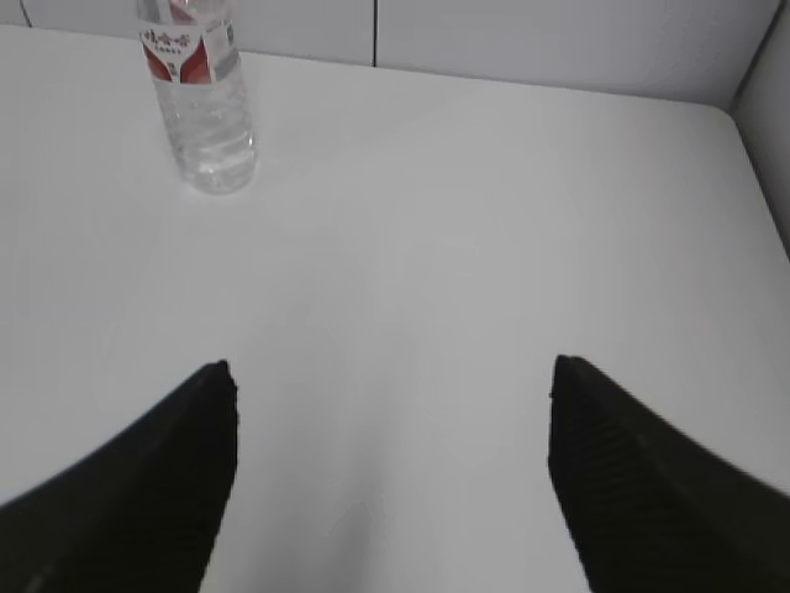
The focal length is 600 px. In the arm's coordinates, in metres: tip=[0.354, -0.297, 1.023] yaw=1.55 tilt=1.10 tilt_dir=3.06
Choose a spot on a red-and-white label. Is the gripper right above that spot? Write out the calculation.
Red-and-white label: pixel (185, 54)
Going straight down, the gripper lands: below the picture
Offset right in the picture ≈ -0.123 m
Offset up in the picture ≈ 0.343 m
Picture right, in the arm's axes = (cos(yaw), sin(yaw)) = (cos(1.55), sin(1.55)) = (0.021, 1.000)
Picture up, in the arm's axes = (-sin(yaw), cos(yaw)) = (-1.000, 0.021)
Move = offset right × picture right + offset up × picture up = -0.123 × (0.021, 1.000) + 0.343 × (-1.000, 0.021) = (-0.346, -0.116) m
Goal = tip + move = (0.354, -0.297) + (-0.346, -0.116) = (0.008, -0.413) m
Distance to move = √((-0.346)² + (-0.116)²) = 0.365 m
Lined up (within 0.02 m)? 0.365 ≥ 0.02, so no
